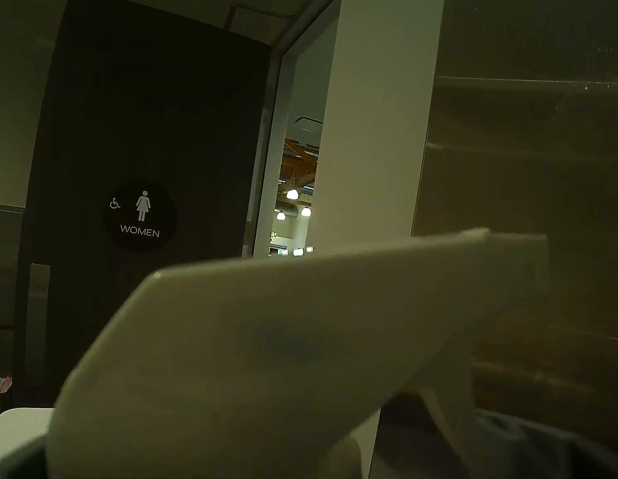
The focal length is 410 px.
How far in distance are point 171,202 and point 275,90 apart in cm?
71.7

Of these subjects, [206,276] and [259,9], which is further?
[259,9]

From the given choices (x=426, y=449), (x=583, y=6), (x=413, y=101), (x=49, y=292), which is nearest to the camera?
(x=583, y=6)

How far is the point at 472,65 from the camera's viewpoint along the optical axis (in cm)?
23.2

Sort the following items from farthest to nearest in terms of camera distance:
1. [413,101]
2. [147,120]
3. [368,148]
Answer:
[147,120], [368,148], [413,101]

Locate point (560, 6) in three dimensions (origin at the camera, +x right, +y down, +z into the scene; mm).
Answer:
(120, -115, 181)

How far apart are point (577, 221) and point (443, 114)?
0.117m

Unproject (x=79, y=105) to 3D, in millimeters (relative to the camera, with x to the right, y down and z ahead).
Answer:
(-920, -553, 1585)

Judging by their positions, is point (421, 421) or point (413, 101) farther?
point (413, 101)

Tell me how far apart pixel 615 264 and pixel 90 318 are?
1789 millimetres

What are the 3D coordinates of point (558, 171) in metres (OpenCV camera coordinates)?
(0.109, -0.032, 0.171)

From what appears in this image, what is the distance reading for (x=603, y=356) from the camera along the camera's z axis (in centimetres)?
13.6

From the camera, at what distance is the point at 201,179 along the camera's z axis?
176.6 cm

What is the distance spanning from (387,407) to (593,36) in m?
0.230

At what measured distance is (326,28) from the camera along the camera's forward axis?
1.710 metres

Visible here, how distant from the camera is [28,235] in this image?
1511 millimetres

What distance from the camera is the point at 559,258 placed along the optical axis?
0.535 feet

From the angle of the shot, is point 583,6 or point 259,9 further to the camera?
point 259,9

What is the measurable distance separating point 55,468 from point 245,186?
71.68 inches

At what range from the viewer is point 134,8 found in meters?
1.660

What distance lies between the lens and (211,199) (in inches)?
70.20

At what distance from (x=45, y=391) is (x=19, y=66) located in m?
1.381

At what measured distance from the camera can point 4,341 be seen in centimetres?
159.4
